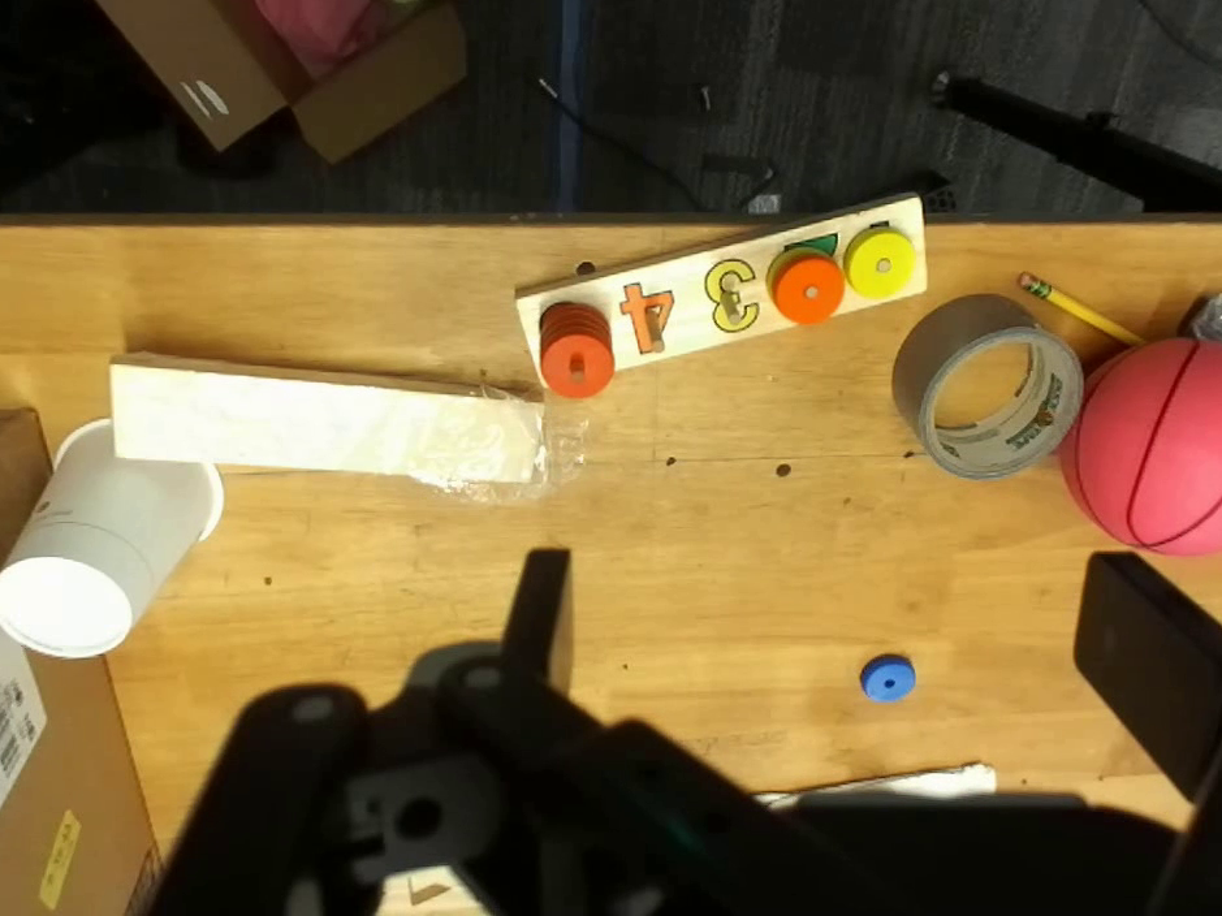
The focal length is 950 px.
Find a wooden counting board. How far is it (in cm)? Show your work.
Position in the image: (690, 305)
Endpoints: (715, 243), (741, 340)
Span in the image = √((741 − 715)² + (340 − 243)²) = 100 px
Real span ≈ 5.5 cm
Distance = focal length × real span / span in the image = 950 × 5.5 / 100 = 52.2 cm
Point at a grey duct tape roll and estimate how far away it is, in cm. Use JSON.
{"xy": [985, 383], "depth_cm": 56.2}
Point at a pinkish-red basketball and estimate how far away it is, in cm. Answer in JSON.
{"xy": [1184, 448], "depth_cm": 48.9}
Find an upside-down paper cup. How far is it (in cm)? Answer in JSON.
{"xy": [126, 511], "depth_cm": 47.1}
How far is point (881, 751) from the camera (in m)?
0.717
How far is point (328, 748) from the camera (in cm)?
10.0
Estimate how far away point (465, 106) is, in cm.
134.7
